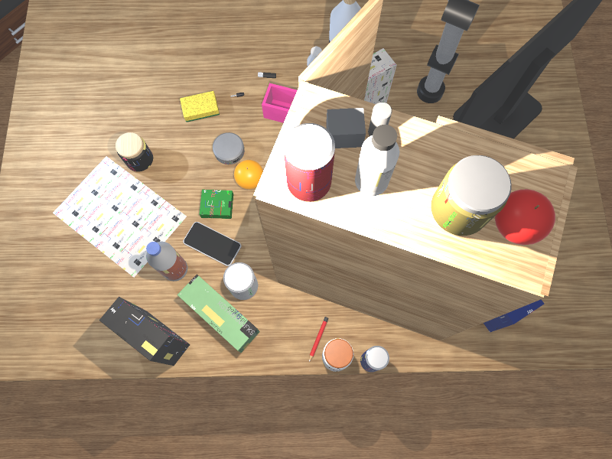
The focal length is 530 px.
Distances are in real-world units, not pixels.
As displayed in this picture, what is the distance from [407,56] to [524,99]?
359 millimetres

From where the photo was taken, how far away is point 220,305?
127.4 cm

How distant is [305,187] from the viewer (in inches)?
28.12

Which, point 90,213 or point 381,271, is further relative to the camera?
point 90,213

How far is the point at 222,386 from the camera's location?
1932mm

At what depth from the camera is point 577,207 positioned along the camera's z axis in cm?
141.7

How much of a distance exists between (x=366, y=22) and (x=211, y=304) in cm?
73.5

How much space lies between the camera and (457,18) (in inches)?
44.65

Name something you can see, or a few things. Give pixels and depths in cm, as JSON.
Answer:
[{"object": "can", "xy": [375, 359], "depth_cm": 117.0}, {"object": "box", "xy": [144, 332], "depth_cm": 111.7}, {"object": "jar", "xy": [337, 355], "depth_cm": 117.8}, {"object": "cylinder", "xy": [379, 116], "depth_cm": 73.9}]

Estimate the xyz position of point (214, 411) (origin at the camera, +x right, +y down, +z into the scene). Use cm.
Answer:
(-33.2, 66.2, 190.6)

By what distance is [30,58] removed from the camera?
1.566 metres

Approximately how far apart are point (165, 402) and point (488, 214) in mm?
1588

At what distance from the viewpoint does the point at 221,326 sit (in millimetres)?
1259

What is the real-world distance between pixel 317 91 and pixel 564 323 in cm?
92.6

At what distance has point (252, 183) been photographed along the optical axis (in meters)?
1.382

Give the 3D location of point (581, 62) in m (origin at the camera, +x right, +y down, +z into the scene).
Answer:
(1.229, -0.745, 2.340)

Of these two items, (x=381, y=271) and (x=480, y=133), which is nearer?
(x=480, y=133)
